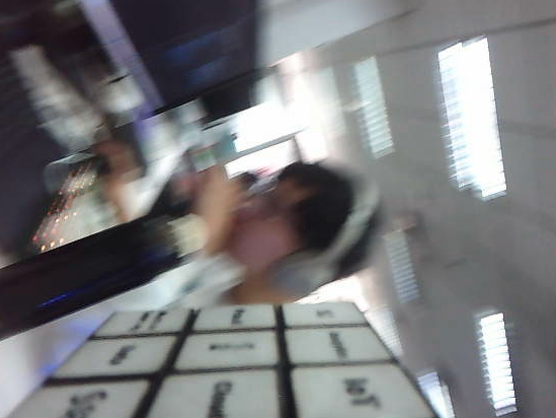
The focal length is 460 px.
Operator: Locate a cube and estimate the distance from the camera (m).
Robot: [220, 388], 0.07 m
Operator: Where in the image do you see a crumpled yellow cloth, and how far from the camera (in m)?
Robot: I can't answer that: there isn't a crumpled yellow cloth in the photo.
